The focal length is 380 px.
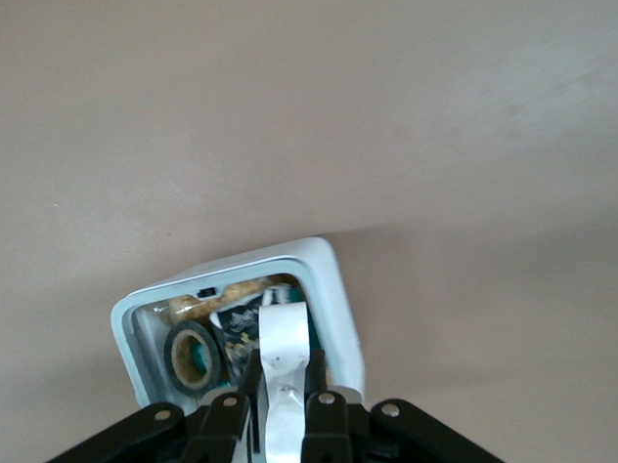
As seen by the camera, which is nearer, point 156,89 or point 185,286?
point 185,286

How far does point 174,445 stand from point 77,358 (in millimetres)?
374

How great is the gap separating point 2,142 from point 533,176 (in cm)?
50.7

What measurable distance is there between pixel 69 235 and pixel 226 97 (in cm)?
21.8

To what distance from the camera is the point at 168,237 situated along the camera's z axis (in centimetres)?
37.0

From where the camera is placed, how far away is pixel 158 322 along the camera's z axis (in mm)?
272

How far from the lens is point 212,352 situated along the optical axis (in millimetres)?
259

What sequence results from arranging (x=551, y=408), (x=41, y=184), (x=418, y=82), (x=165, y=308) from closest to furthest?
(x=165, y=308), (x=418, y=82), (x=551, y=408), (x=41, y=184)

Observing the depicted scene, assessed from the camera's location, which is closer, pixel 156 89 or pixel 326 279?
pixel 326 279

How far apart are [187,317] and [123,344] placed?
0.043m

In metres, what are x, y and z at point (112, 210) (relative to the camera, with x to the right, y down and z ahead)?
(-0.195, -0.021, 0.376)

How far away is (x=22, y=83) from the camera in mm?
375

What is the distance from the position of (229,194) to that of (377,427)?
280 millimetres

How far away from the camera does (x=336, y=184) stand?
0.335 meters

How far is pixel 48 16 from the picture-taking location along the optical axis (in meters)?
0.361

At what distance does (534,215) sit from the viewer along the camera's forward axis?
31.1cm

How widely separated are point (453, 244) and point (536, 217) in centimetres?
7.0

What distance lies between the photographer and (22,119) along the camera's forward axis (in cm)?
38.0

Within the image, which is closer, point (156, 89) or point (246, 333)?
point (246, 333)

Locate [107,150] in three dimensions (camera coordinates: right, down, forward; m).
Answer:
(-0.197, -0.079, 0.369)

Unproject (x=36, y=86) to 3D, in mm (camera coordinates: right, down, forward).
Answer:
(-269, -143, 373)

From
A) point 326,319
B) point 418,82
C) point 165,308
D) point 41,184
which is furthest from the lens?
point 41,184

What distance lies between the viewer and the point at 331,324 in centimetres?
23.6
